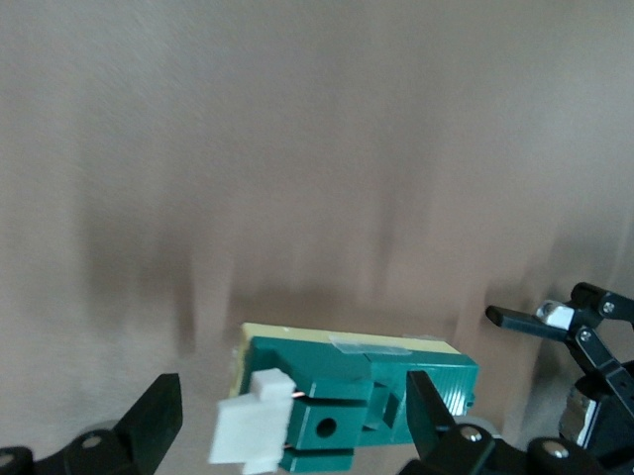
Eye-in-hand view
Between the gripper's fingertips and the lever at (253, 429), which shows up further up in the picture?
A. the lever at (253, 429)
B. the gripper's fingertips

B. the gripper's fingertips

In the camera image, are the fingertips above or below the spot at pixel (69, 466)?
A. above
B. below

A. above

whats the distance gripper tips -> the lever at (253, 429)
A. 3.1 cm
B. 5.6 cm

A. 3.1 cm

